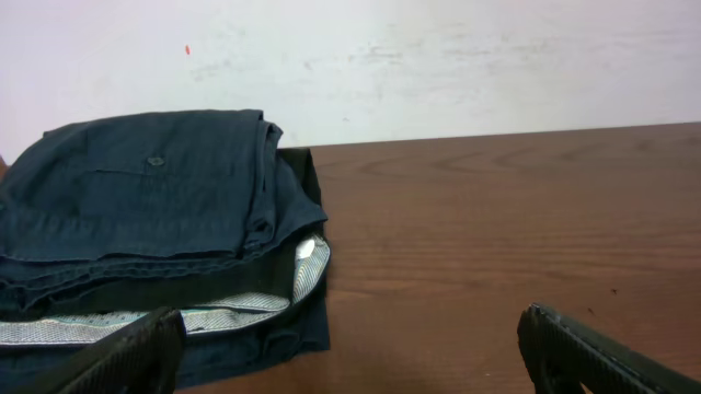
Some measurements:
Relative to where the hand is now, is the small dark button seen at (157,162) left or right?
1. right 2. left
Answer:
2
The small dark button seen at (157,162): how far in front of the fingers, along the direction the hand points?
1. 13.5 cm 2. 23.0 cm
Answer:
2
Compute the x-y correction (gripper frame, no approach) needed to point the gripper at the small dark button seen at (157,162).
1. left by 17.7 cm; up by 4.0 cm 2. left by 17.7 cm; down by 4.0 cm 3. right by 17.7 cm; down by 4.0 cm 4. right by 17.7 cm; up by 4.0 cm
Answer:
2
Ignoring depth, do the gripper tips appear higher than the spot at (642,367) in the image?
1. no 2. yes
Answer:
2
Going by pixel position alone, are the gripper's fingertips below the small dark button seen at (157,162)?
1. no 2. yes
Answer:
2
